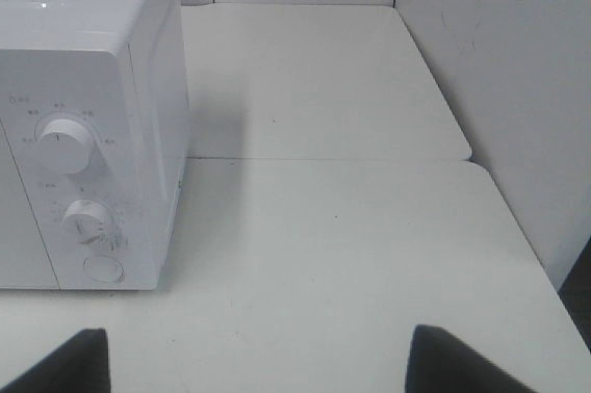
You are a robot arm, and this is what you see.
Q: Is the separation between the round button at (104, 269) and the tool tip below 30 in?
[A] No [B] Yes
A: B
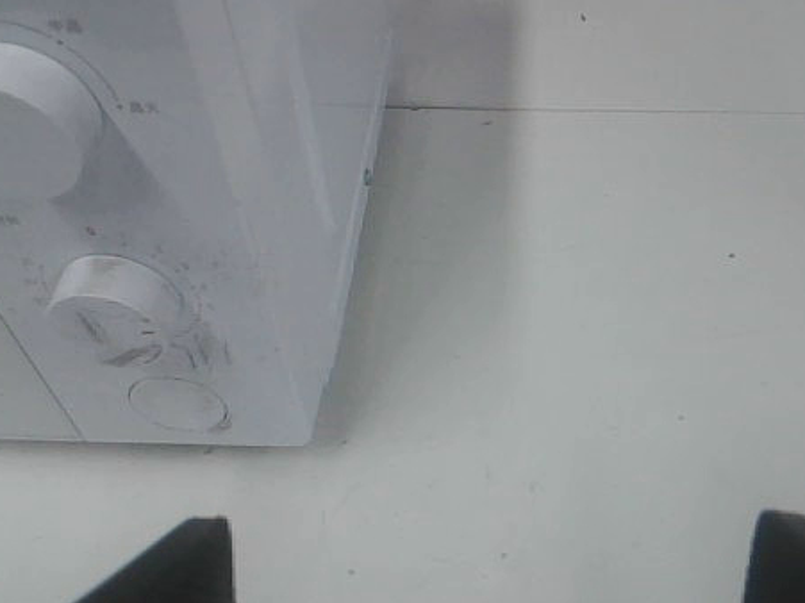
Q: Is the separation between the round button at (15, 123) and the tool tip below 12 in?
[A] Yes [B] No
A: A
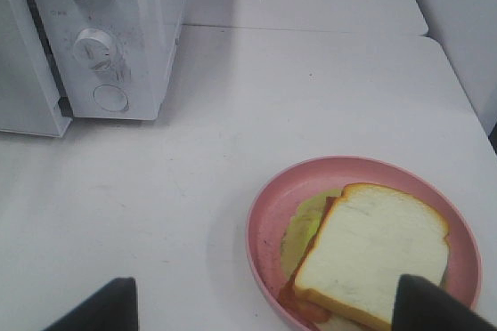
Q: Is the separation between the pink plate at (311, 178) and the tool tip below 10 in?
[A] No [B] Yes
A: A
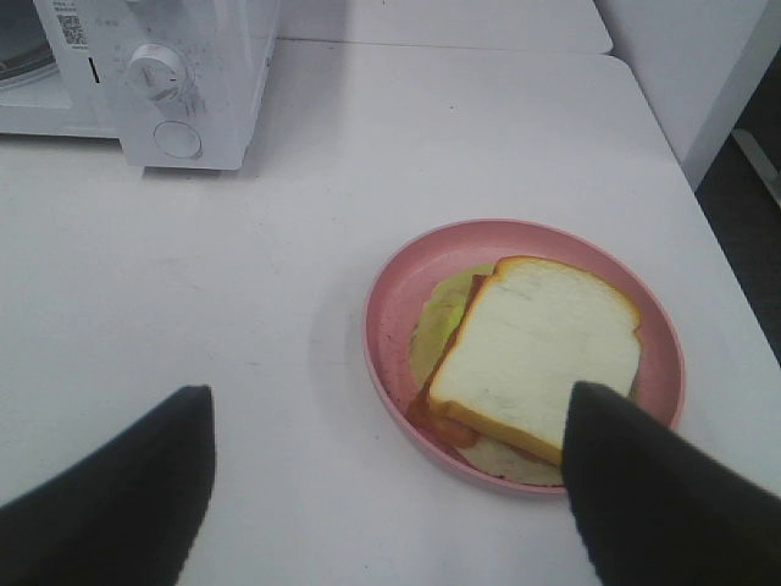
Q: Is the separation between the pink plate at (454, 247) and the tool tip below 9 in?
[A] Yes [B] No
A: B
